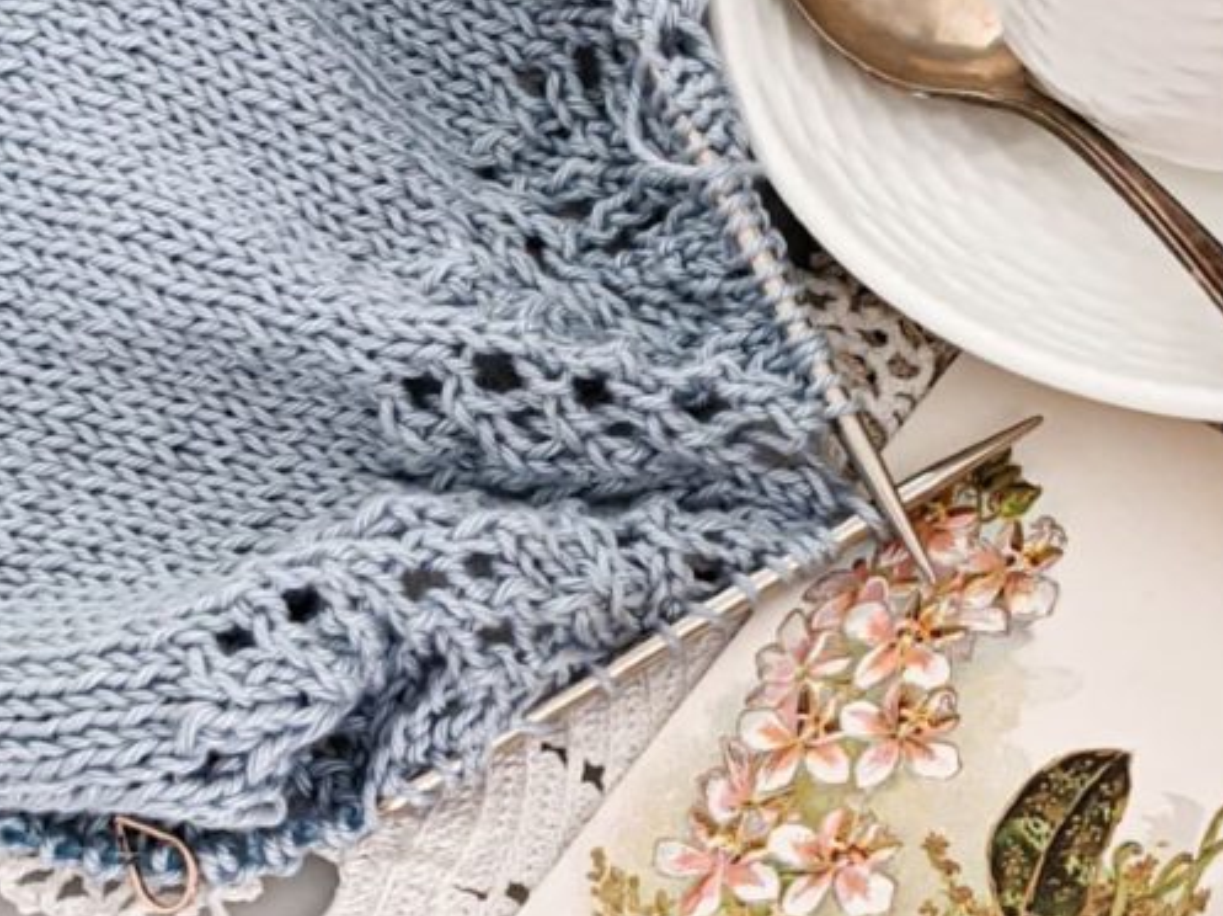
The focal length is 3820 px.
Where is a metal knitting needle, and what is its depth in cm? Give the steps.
Position in the image: (739, 597)
Edge pixels: (385, 808), (1037, 419)
Span in pixels = sqrt((1037 - 385)^2 + (808 - 419)^2) = 759 px
Real span: about 10.3 cm
Depth = focal length * real span / span in pixels = 3820 * 10.3 / 759 = 51.8 cm
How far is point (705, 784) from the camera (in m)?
0.518
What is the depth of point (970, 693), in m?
0.517
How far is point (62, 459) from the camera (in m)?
0.528
